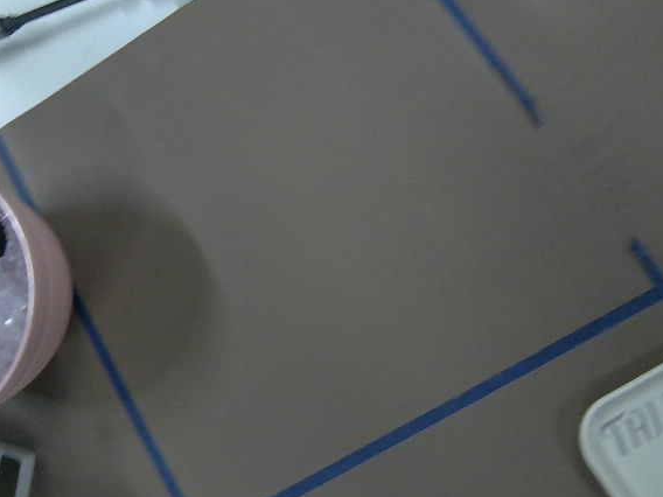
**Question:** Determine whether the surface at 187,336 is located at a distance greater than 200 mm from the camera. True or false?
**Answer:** true

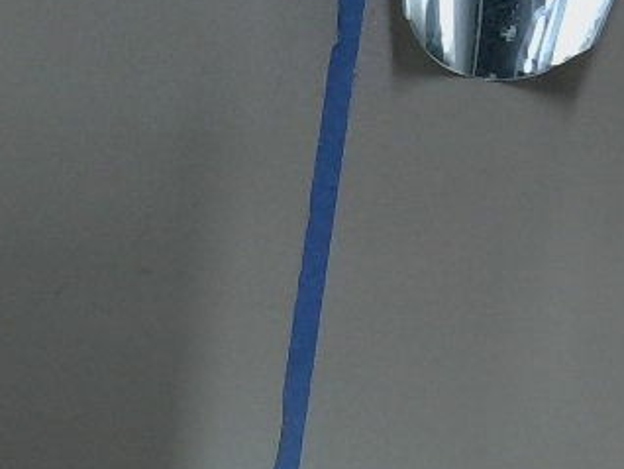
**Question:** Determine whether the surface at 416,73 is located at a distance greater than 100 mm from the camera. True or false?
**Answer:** true

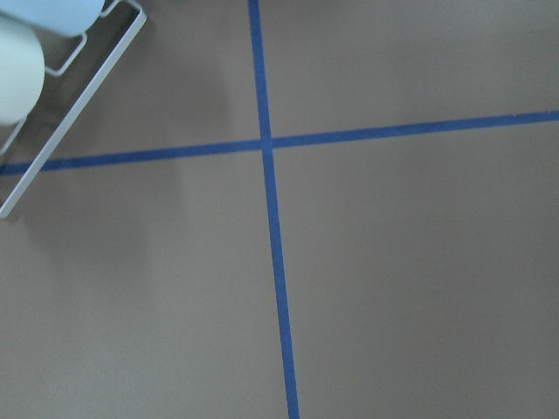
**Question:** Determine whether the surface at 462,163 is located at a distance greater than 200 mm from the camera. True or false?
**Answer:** true

